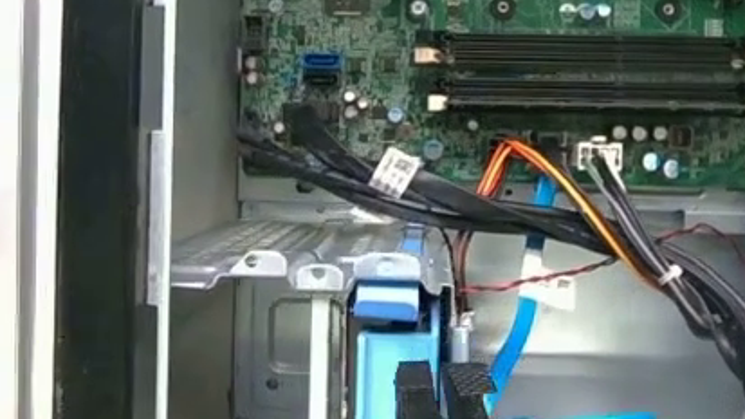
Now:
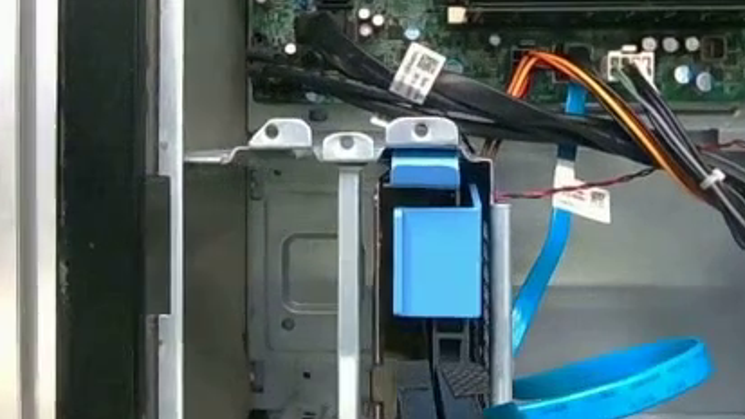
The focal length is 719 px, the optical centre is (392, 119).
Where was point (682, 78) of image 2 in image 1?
[650, 165]
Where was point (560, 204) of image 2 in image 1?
[526, 294]
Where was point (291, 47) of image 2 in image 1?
[280, 126]
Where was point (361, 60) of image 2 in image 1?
[343, 157]
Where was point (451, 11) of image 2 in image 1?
[432, 99]
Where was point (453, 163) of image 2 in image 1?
[414, 294]
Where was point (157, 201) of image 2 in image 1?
[146, 327]
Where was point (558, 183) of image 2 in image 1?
[525, 273]
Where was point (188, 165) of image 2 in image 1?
[174, 289]
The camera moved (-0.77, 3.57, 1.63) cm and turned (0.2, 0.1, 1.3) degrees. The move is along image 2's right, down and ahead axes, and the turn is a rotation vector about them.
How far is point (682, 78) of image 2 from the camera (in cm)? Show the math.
Match in image 1: (650, 165)
Lens distortion: small
With the camera's turn undone = (650, 165) rotated by (-0.2, -0.1, -1.3) degrees = (650, 162)
Parallax in y = 162 - 78 = 84 px
Pixels from centre = 162 - 119 = 43 px
Depth = (focal length × move down - pixels from centre × move ahead) / parallax = (719 × 3.57 - 43 × 1.63) / 84 = (2566.83 - 70.09) / 84 = 2496.74 / 84 = 29.7 cm
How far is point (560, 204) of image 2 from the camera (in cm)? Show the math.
Match in image 1: (526, 294)
Lens distortion: small
With the camera's turn undone = (526, 294) rotated by (-0.2, -0.1, -1.3) degrees = (529, 294)
Parallax in y = 294 - 204 = 90 px
Pixels from centre = 294 - 119 = 175 px
Depth = (focal length × move down - pixels from centre × move ahead) / parallax = (719 × 3.57 - 175 × 1.63) / 90 = (2566.83 - 285.25) / 90 = 2281.58 / 90 = 25.4 cm
